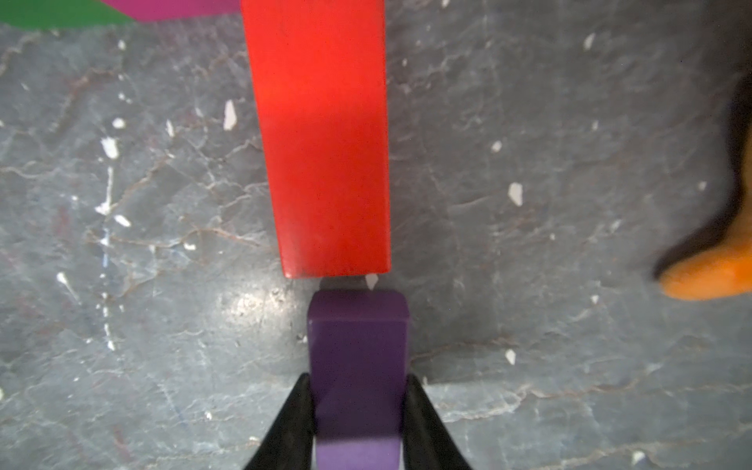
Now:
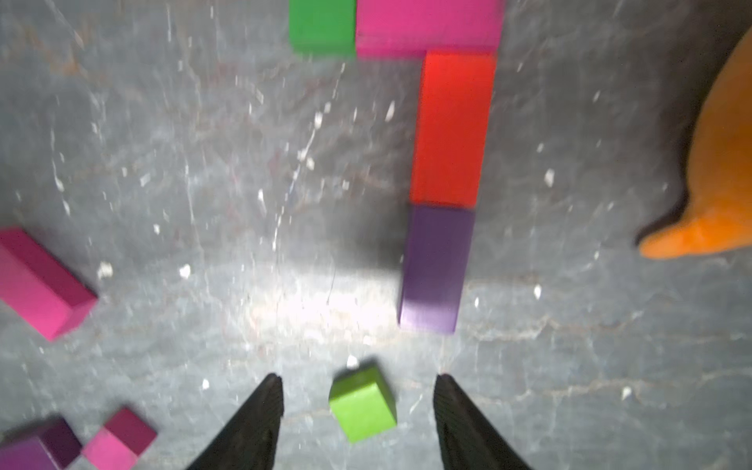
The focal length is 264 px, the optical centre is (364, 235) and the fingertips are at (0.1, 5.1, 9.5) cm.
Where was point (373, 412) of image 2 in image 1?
out of view
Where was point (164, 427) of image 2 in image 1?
out of view
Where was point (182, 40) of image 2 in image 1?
out of view
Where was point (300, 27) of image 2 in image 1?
out of view
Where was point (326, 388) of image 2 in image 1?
out of view
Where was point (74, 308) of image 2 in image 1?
out of view
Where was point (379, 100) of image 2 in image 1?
[204, 96]
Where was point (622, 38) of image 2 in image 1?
out of view
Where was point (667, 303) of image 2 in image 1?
[698, 348]
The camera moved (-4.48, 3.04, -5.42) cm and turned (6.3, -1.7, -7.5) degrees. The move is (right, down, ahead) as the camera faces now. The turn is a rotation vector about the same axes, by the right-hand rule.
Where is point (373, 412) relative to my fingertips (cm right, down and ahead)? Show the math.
Same point in image 1: out of view, so can't triangulate
Depth ≈ 15.1 cm
Right of the camera ≈ 0.5 cm
Down from the camera ≈ 9.5 cm
Offset = (right, down, depth) - fingertips = (0.5, 9.5, 15.1) - (0.1, 5.1, 9.5) = (0.4, 4.4, 5.6) cm
Is that point where the fingertips would close? no
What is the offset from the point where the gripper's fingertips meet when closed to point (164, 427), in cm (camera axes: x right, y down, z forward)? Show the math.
Same point in image 1: out of view, so can't triangulate
Depth ≈ 18.2 cm
Right of the camera ≈ -13.8 cm
Down from the camera ≈ 12.4 cm
Offset = (right, down, depth) - fingertips = (-13.8, 12.4, 18.2) - (0.1, 5.1, 9.5) = (-13.9, 7.3, 8.7) cm
Is that point where the fingertips would close? no
